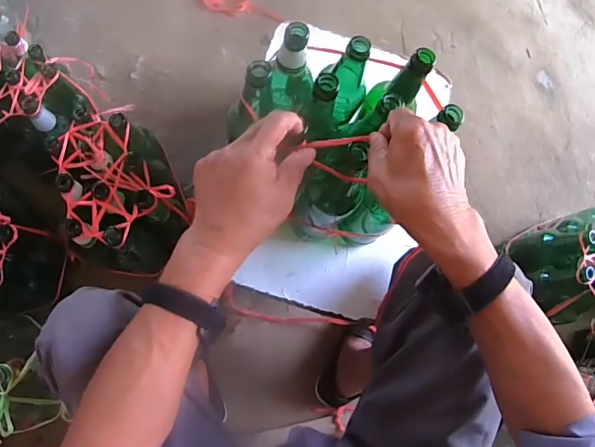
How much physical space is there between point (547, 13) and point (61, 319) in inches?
56.26

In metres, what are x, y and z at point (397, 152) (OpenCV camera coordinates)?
(0.082, -0.056, 0.369)

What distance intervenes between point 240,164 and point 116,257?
41.4 centimetres

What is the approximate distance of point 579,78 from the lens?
1.096 m

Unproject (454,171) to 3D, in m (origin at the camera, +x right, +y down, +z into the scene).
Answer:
(0.131, -0.041, 0.368)

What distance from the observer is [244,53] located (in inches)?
38.40

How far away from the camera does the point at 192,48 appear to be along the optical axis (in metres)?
0.967

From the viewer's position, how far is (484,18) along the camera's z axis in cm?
109.4

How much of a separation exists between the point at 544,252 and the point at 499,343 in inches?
22.88

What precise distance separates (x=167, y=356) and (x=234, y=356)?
483 mm

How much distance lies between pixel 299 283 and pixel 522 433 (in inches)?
15.48

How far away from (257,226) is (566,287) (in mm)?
651

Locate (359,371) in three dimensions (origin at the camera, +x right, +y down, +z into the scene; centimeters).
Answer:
(11.2, 26.4, 79.4)

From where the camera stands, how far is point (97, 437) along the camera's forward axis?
0.995 feet

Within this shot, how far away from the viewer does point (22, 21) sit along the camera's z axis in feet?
2.764

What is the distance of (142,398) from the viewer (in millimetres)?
330

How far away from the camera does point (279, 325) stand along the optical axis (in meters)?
0.847

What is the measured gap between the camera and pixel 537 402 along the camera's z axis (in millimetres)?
309
